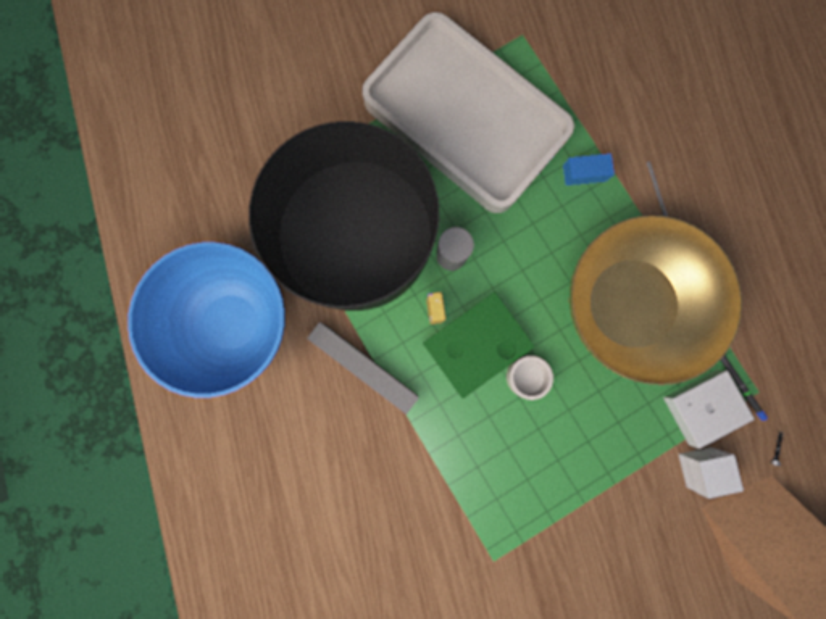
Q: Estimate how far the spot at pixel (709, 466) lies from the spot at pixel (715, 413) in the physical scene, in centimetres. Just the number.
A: 6
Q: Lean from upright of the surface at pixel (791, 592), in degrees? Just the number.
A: 43
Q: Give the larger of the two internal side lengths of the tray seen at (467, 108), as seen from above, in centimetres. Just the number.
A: 20
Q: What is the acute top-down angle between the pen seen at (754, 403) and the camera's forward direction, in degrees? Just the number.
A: 33
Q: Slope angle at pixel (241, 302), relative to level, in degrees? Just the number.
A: 3
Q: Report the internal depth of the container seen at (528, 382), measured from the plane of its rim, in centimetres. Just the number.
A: 2
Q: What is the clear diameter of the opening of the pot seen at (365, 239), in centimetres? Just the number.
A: 17
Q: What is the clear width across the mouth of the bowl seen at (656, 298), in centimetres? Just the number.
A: 17
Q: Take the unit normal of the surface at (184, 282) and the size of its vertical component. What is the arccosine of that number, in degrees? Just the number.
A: 54
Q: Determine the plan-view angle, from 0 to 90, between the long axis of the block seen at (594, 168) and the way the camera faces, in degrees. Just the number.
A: 83
